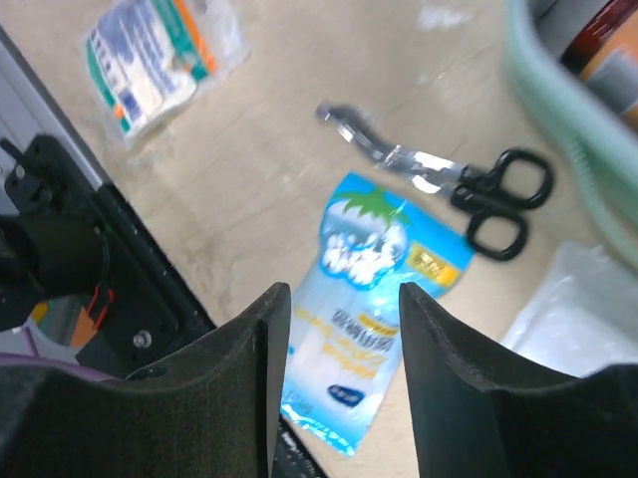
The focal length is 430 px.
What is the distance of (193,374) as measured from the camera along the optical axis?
7.3 cm

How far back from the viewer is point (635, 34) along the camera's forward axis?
162 mm

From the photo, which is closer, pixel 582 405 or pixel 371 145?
pixel 582 405

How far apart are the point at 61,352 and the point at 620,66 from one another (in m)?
0.445

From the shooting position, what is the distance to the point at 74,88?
14.10 inches

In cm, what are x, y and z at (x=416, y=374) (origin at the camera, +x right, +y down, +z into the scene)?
(2.5, 3.6, 11.1)

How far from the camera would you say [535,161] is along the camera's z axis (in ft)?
0.742

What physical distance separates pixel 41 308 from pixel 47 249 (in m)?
0.121

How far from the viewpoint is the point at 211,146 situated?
31.2 centimetres

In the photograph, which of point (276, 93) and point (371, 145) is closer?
point (371, 145)

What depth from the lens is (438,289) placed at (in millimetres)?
247

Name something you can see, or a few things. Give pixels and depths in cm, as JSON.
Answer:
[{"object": "blue swab pouch", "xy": [367, 249], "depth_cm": 25.5}]

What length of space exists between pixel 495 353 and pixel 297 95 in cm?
23.4

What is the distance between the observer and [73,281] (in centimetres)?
31.7

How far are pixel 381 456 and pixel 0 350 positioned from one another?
0.357 meters

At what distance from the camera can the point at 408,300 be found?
0.422ft

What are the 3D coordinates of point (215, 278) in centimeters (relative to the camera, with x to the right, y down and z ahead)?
(-7.5, 2.9, 32.3)

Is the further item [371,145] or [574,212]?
[371,145]
